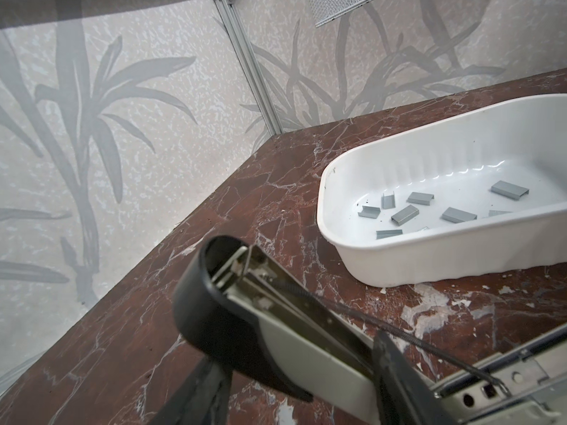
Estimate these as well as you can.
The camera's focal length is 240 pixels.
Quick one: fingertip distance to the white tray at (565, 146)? It's 29.9cm.
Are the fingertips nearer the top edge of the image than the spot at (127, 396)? Yes.
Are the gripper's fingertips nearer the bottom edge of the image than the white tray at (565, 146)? Yes.
